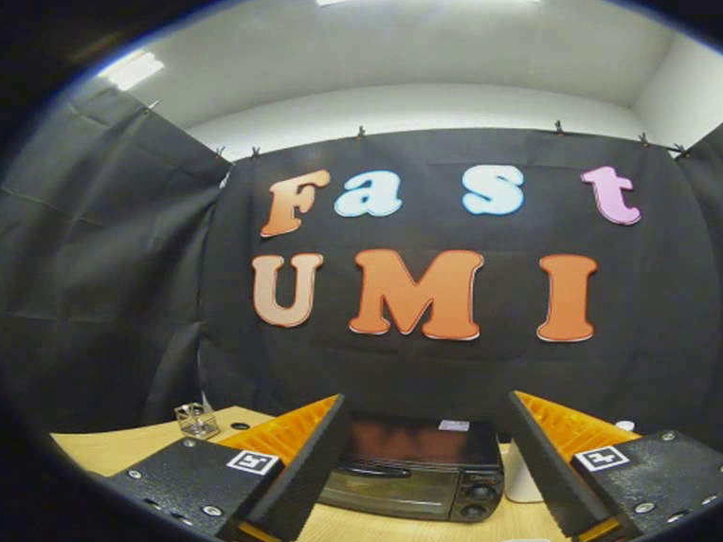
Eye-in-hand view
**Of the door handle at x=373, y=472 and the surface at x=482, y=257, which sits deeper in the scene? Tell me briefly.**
The surface at x=482, y=257 is the more distant one.

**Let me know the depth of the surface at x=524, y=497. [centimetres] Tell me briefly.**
Roughly 34.5 centimeters.

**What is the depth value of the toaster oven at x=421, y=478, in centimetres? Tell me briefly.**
Looks like 36.4 centimeters.

